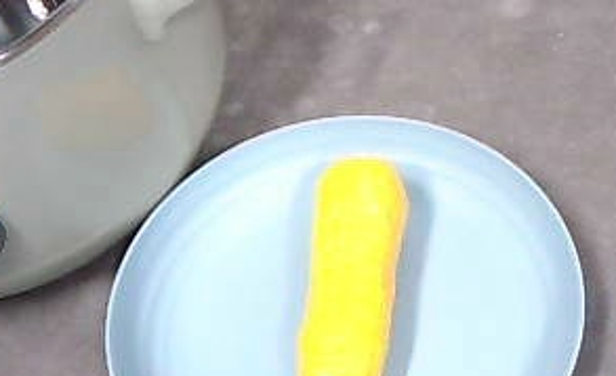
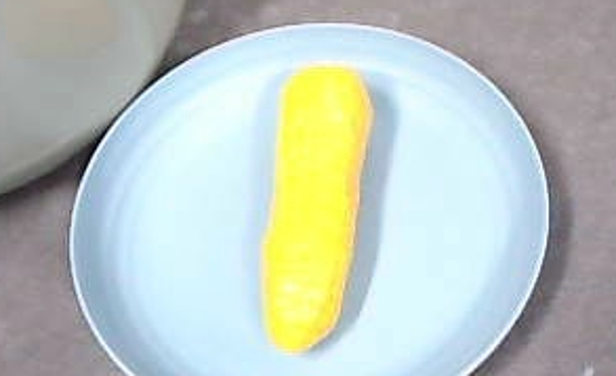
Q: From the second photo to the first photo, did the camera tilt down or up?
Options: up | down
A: up
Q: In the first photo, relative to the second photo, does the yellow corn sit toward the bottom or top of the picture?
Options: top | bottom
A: bottom
